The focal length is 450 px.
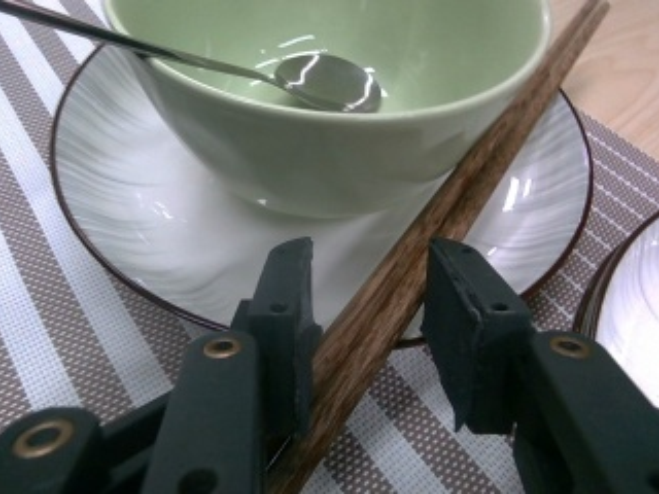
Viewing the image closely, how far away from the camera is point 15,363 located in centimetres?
13.0

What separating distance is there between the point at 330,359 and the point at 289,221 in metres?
0.09

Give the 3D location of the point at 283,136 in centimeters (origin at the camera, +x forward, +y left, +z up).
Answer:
(9.6, 1.0, 2.4)

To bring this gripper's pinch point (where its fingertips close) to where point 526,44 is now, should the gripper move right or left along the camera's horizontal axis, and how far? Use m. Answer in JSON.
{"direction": "right", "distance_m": 0.046}

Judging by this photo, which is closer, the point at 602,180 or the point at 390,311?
the point at 390,311

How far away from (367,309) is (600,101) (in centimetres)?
20.4

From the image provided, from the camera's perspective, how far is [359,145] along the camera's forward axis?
98 millimetres

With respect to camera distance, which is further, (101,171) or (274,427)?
(101,171)

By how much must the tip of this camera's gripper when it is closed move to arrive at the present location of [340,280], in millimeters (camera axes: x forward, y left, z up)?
(41, 6, -5)

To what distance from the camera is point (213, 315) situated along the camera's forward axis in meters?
0.12

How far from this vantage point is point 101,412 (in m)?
0.12

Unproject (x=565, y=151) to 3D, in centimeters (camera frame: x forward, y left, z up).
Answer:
(15.9, -8.4, 3.4)

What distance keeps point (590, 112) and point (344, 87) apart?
0.13m

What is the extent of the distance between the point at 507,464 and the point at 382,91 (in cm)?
14.3

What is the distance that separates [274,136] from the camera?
3.82 inches

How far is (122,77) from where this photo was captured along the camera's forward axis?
17.1 cm

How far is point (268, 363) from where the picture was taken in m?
0.07

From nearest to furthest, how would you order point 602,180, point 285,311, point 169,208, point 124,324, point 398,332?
point 285,311
point 398,332
point 124,324
point 169,208
point 602,180

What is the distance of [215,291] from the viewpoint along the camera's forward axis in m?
0.15

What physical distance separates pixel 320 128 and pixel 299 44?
11.0 centimetres

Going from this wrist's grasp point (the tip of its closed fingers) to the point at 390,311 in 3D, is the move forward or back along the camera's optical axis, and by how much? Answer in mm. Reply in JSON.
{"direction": "back", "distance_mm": 19}

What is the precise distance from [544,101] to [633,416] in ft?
0.47

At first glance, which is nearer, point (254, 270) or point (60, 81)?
point (254, 270)

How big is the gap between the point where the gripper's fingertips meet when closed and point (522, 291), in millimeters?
43

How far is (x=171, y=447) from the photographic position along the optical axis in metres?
0.05

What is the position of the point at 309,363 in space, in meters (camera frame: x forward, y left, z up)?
(0.084, 0.004, -0.022)

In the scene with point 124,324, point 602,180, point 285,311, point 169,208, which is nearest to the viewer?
point 285,311
